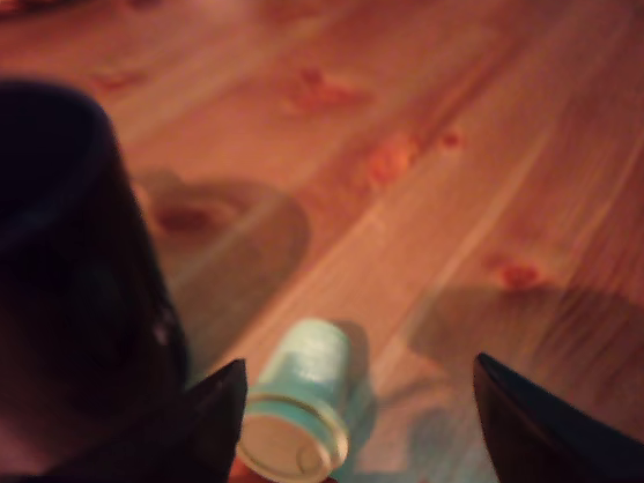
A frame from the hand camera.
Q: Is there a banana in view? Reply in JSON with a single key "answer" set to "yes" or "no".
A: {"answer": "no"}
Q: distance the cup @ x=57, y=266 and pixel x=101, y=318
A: Close to 2.2 centimetres.
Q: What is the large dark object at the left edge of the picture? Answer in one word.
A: Mug
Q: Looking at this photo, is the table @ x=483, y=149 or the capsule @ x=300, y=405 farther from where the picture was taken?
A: The table, it's more distant.
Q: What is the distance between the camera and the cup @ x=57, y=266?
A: Roughly 11.3 centimetres.
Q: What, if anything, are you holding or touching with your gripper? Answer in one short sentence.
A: My gripper is open and doesn't appear to be holding anything.
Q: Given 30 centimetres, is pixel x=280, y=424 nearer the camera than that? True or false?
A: true
